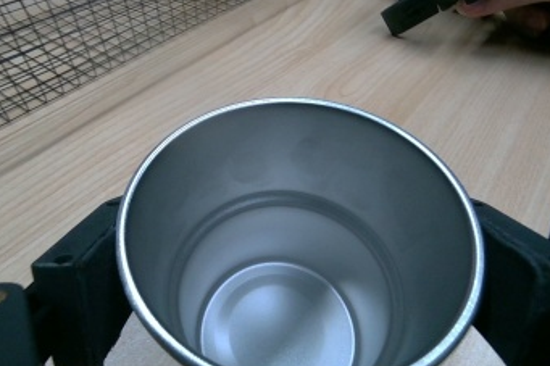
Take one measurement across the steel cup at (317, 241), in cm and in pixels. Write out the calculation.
True size ≈ 7.2 cm
Edges: (116, 241), (483, 241)
Apparent size = 483 − 116 = 367 px
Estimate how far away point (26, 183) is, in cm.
19.3
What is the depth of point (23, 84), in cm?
25.0
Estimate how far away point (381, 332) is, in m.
0.099
